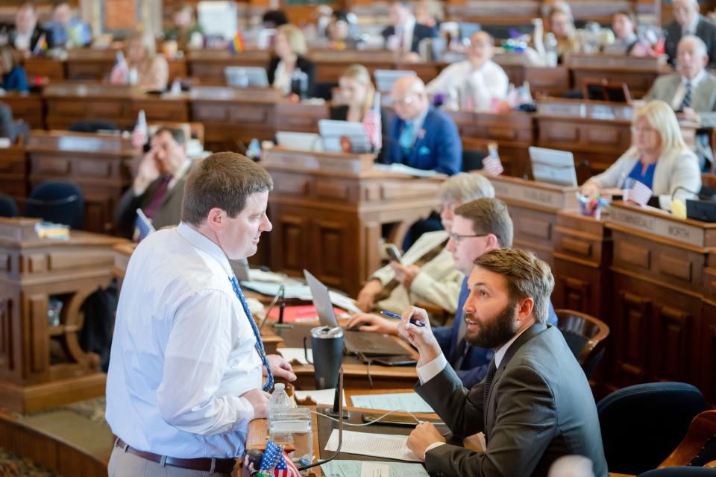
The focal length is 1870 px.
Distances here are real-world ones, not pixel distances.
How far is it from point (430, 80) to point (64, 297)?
8779 millimetres

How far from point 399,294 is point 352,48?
38.4 feet

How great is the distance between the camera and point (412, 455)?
13.9 feet

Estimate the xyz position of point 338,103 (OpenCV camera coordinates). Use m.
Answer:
(-0.15, -1.09, 15.05)

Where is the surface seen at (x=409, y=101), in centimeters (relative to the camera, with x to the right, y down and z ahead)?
(32, -84, 1148)

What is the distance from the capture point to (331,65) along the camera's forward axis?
1941 cm

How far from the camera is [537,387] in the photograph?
3742mm

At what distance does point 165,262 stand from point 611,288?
4.37 meters

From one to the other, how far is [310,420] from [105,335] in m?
5.91

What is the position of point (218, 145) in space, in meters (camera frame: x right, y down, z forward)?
(-1.24, -0.82, 16.62)

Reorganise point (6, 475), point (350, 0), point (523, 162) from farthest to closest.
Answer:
point (350, 0) > point (523, 162) > point (6, 475)

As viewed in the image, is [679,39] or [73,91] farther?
[73,91]

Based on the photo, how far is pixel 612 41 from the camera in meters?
18.0

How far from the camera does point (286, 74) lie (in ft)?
57.2

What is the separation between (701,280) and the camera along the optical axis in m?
7.02

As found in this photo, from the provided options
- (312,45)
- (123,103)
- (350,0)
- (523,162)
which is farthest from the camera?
(350,0)

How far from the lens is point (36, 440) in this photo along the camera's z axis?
28.3 ft

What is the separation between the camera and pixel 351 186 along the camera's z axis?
428 inches

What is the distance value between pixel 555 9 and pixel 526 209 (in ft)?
32.4

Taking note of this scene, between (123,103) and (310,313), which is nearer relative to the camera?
(310,313)

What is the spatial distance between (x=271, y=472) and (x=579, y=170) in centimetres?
930

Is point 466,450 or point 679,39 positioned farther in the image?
point 679,39

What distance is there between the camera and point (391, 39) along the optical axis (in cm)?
2037
